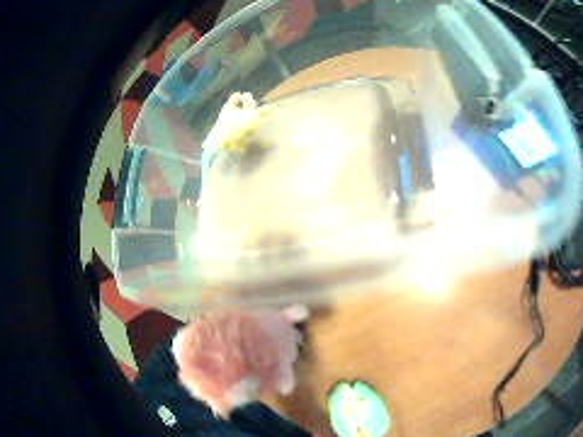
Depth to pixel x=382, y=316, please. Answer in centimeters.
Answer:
21.1cm
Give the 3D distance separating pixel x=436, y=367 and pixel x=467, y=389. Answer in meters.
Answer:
0.081m
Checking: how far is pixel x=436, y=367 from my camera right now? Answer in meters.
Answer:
0.163m
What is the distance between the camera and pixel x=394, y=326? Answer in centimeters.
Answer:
19.9cm
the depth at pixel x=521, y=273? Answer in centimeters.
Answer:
12.4cm
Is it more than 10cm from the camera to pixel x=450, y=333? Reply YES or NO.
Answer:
YES
